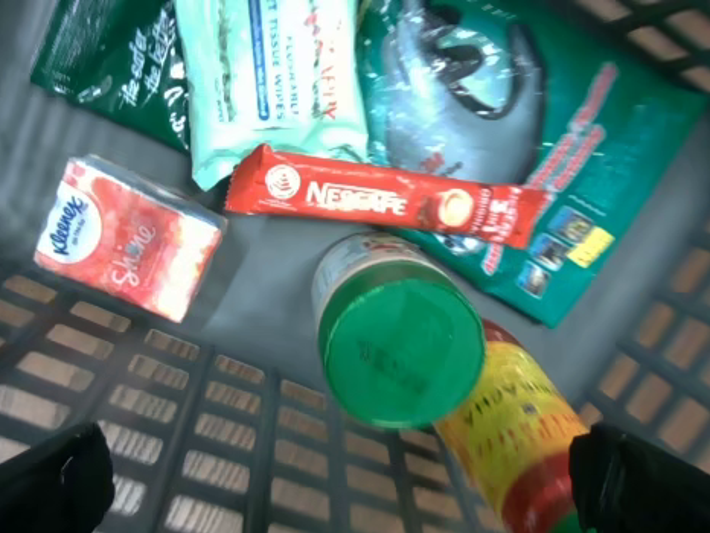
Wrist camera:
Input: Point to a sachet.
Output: <378, 200>
